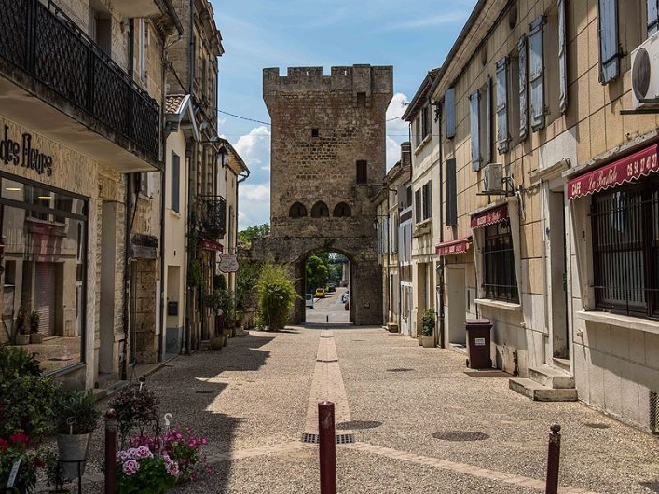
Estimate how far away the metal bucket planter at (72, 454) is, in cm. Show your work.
Edge pixels: (73, 434), (73, 480)
True size ≈ 36.1 cm
Apparent size = 480 - 434 = 46 px
Focal length ≈ 800 px
Depth = focal length * true size / apparent size = 800 * 36.1 / 46 = 627.8 cm
